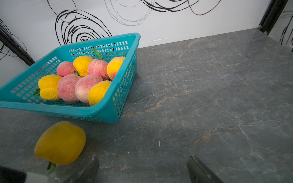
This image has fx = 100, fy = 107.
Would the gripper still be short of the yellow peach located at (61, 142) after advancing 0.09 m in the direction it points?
no
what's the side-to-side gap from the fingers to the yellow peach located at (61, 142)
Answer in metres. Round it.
0.15 m left
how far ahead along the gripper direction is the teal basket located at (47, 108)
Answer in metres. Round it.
about 0.08 m
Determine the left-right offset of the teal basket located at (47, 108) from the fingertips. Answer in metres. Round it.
0.17 m left
